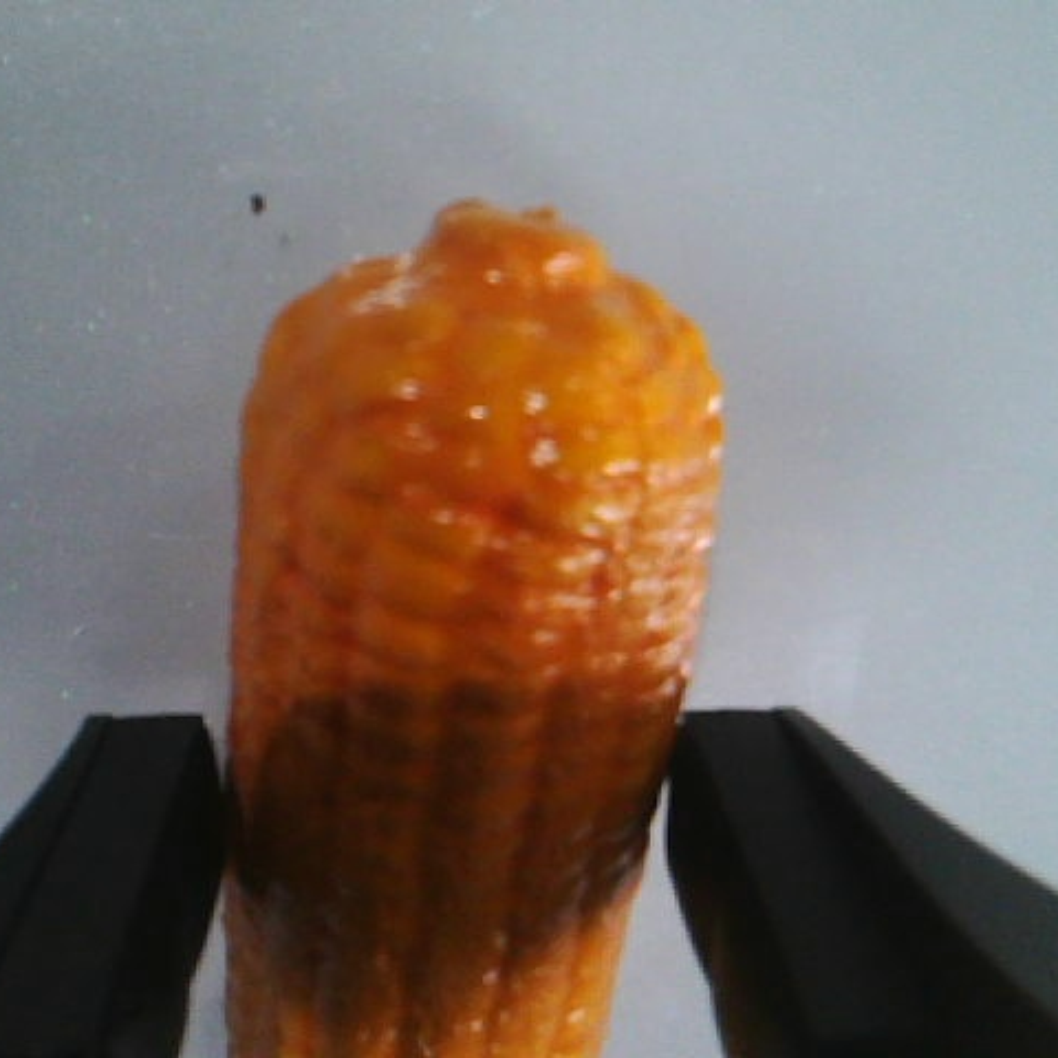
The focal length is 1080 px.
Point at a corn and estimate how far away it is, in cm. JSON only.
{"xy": [486, 428], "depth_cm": 8.6}
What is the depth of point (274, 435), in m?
0.09
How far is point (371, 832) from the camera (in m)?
0.10
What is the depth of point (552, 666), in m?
0.09
